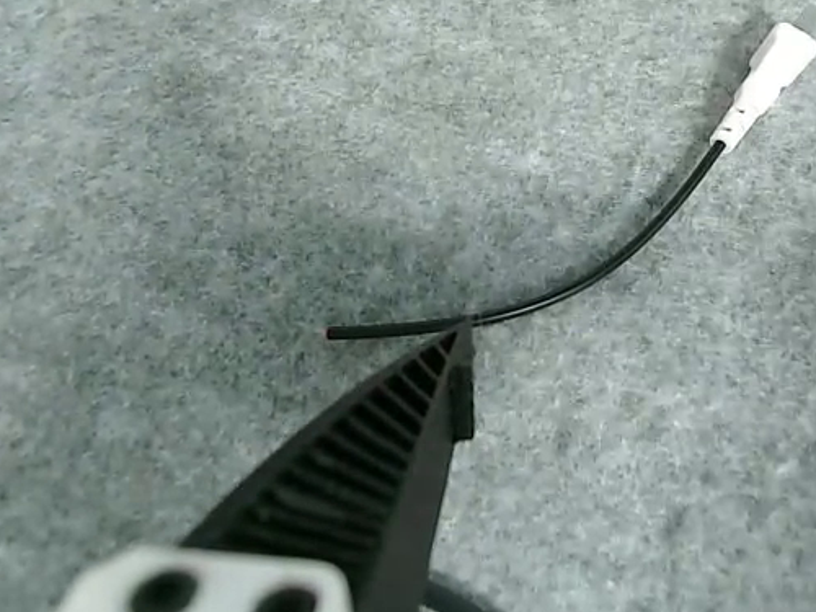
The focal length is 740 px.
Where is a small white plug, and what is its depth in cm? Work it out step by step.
Pixel: (787, 49)
Edges: (720, 140), (802, 31)
Size in pixels = sqrt((802 - 720)**2 + (140 - 31)**2) = 136 px
Actual size ~ 3.9 cm
Distance = focal length * actual size / size in pixels = 740 * 3.9 / 136 = 21.2 cm
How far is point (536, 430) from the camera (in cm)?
18.7
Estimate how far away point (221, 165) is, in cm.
21.2
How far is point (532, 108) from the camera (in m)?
0.223
